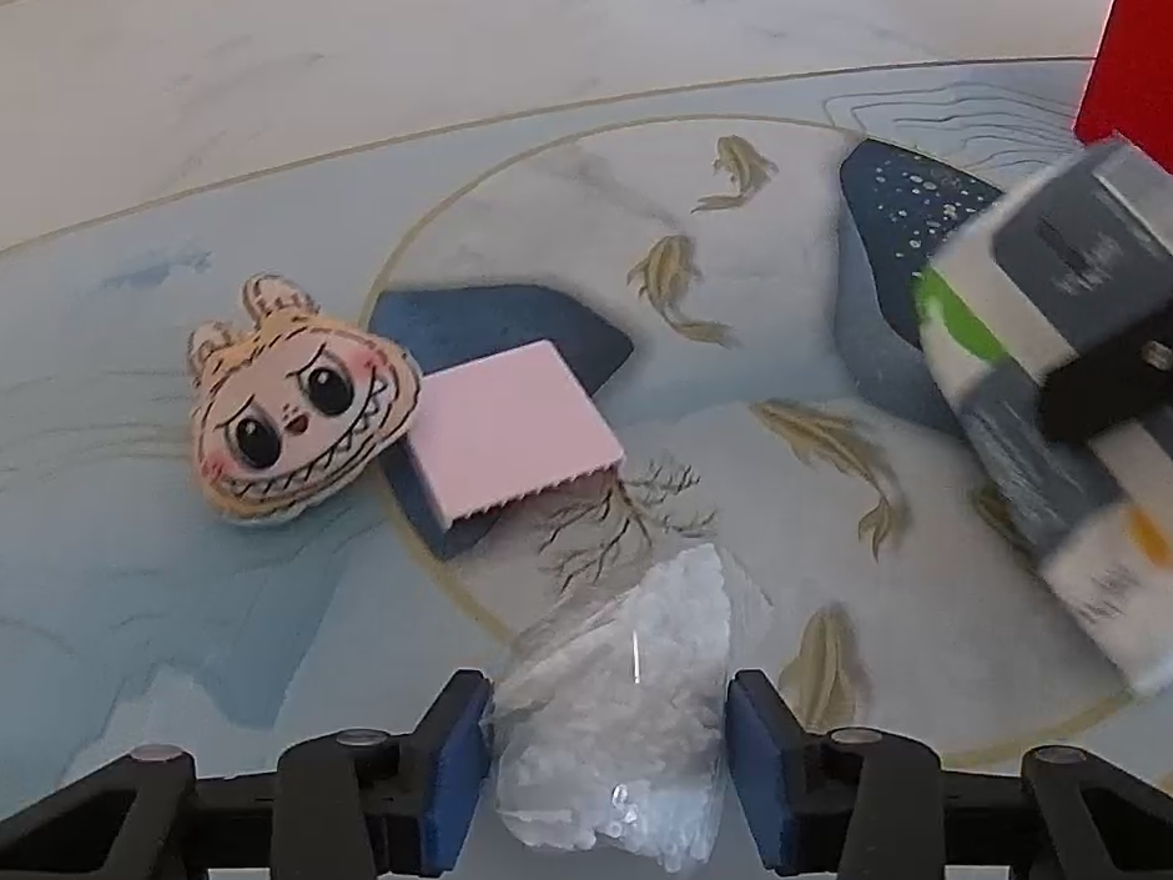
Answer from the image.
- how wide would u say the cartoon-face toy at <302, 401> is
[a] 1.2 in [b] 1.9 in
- b
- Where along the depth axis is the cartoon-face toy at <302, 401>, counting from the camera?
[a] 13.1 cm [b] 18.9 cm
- b
